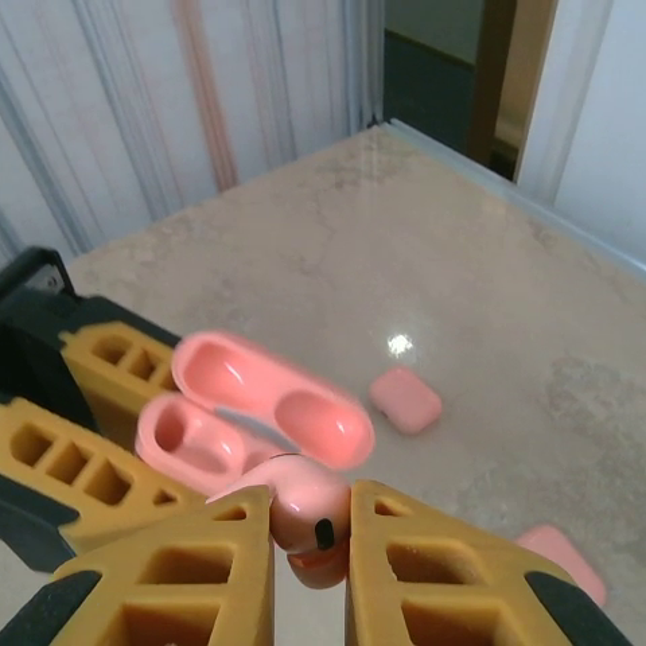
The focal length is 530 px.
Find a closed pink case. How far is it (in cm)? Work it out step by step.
Position in the image: (405, 399)
Edge pixels: (381, 375), (430, 424)
Span in pixels = sqrt((430 - 381)^2 + (424 - 375)^2) = 69 px
Physical span ≈ 5.9 cm
Depth = focal length * physical span / span in pixels = 530 * 5.9 / 69 = 45.3 cm
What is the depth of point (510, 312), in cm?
52.5
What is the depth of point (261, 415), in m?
0.15
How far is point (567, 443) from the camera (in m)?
0.43
